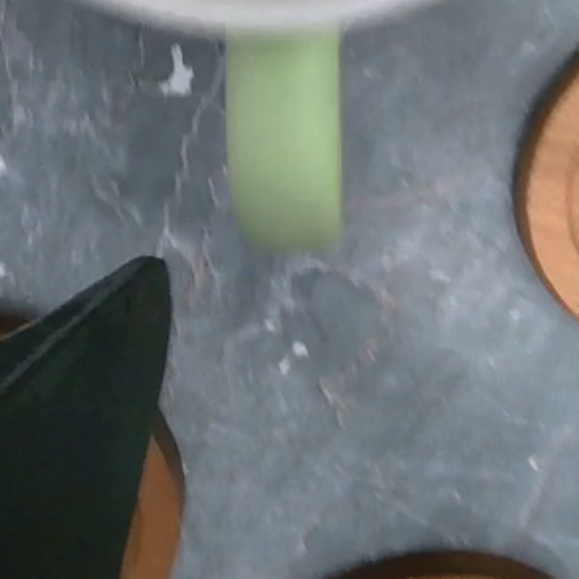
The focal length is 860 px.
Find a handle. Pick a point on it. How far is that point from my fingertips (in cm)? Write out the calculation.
Where the fingertips would meet: at (372, 275), depth ≈ 14.9 cm
Handle: at (280, 66), depth ≈ 9.4 cm
Forward = object depth - fingertip depth = 9.4 - 14.9 = -5.5 cm
Right of the fingertips ≈ -0.9 cm
Down from the fingertips ≈ -3.0 cm
Total distance = √(forward² + right² + down²) = √((-5.5)² + (-0.9)² + (-3.0)²) = 6.3 cm
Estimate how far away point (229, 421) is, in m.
0.224
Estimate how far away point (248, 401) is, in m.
0.223
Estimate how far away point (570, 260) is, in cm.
21.1
